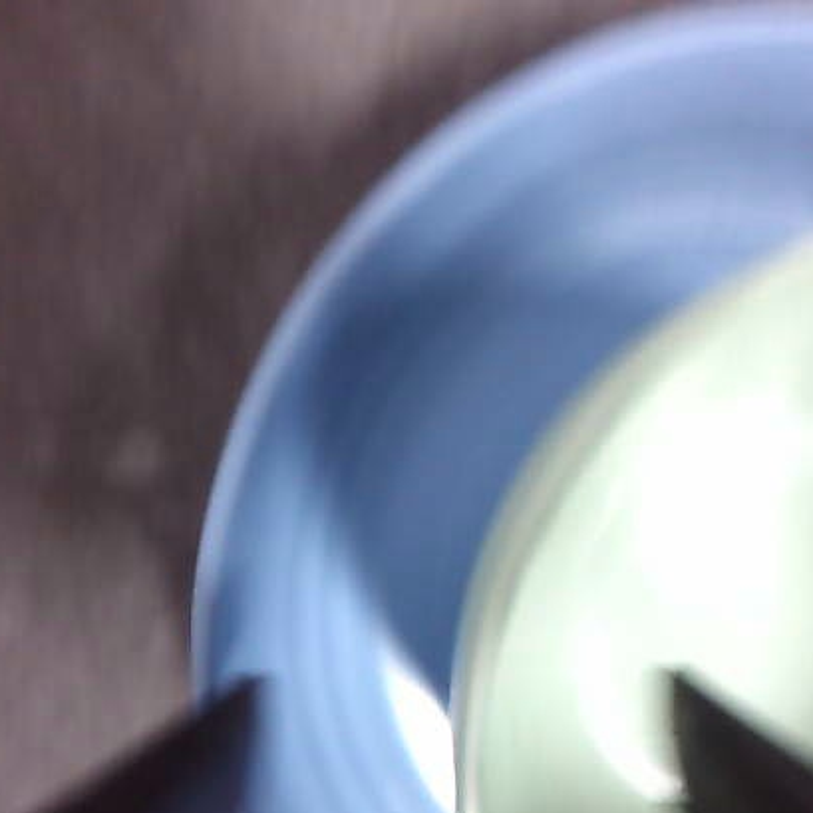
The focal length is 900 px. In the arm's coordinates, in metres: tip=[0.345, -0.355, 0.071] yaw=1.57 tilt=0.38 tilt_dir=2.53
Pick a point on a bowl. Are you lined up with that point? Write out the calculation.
Bowl: pixel (810, 599)
Where the gripper would land: (473, 694)
Gap right in the image ~ 0.078 m
Gap up in the image ~ 0.002 m
Image right, in the arm's axes = (cos(yaw), sin(yaw)) = (cos(1.57), sin(1.57)) = (0.001, 1.000)
Image up, in the arm's axes = (-sin(yaw), cos(yaw)) = (-1.000, 0.001)
Move = gap right * image right + gap up * image up = 0.078 * (0.001, 1.000) + 0.002 * (-1.000, 0.001) = (-0.002, 0.078) m
Goal = tip + move = (0.345, -0.355) + (-0.002, 0.078) = (0.343, -0.277) m
Distance to move = sqrt((-0.002)**2 + 0.078**2) = 0.078 m
Lined up (within 0.02 m)? 0.078 >= 0.02, so no
